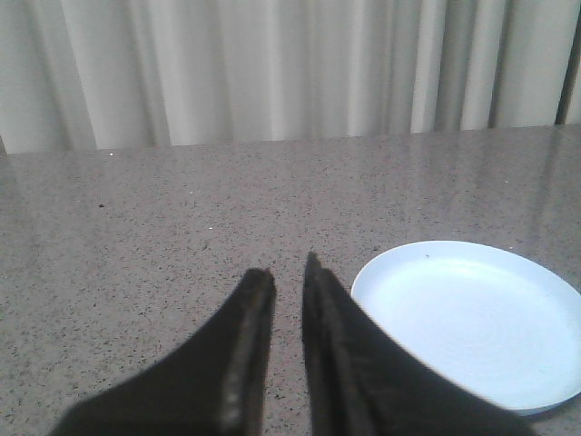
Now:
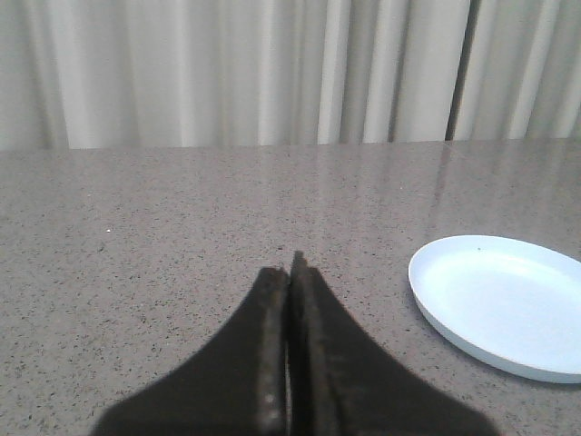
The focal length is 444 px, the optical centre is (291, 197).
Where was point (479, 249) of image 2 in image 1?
out of view
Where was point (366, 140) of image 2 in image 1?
[464, 127]
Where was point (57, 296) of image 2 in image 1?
[171, 293]
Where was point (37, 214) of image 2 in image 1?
[149, 212]
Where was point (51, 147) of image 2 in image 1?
[156, 145]
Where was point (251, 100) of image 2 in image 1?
[340, 91]
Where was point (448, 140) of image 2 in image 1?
[559, 124]
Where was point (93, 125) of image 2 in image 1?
[193, 124]
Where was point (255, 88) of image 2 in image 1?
[345, 79]
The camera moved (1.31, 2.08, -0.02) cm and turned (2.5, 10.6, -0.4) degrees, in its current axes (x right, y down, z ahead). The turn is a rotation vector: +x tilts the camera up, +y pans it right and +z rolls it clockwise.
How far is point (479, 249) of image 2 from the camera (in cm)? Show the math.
In image 1: out of view, so can't triangulate
Depth by eye ≈ 45.8 cm
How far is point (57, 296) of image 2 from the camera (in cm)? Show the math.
In image 1: (171, 293)
Lens distortion: small
Without the rotation = (171, 293) rotated by (-2.5, -10.6, 0.4) degrees = (74, 320)
Parallax in y = 320 - 296 = 24 px
Pixels from centre = 320 - 197 = 123 px
Depth = (focal length * move down - pixels from centre * move ahead) / parallax = (444 * 2.08 - 123 * (-0.02)) / 24 = (923.52 - (-2.46)) / 24 = 925.98 / 24 = 38.6 cm
